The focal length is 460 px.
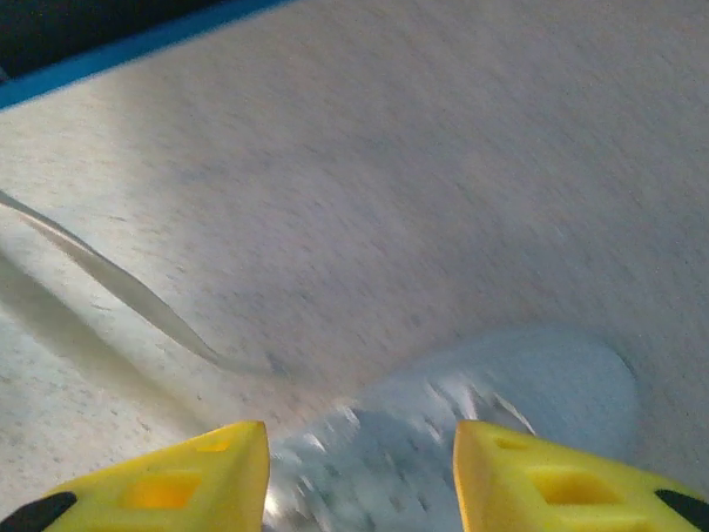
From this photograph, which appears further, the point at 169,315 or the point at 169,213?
the point at 169,213

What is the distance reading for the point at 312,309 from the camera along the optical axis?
1.010 feet

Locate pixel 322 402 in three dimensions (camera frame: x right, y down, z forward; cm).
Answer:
(-1.9, 8.2, 27.6)

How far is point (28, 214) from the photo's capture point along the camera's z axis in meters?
0.38

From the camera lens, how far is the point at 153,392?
28.9 cm

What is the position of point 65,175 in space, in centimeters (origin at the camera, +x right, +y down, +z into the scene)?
(-25.2, -7.9, 39.8)

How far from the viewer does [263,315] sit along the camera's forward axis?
12.19 inches

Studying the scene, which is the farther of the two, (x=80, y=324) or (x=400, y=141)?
(x=400, y=141)

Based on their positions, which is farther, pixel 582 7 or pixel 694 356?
pixel 582 7

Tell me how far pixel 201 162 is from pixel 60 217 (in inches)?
4.81

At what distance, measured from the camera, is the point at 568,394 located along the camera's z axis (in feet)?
0.68

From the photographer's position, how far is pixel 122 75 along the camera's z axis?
0.46 m

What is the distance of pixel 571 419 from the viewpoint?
0.20m

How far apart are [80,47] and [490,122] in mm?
451

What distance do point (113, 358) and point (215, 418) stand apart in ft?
0.28

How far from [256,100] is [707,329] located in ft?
1.27

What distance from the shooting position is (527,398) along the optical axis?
0.667 feet
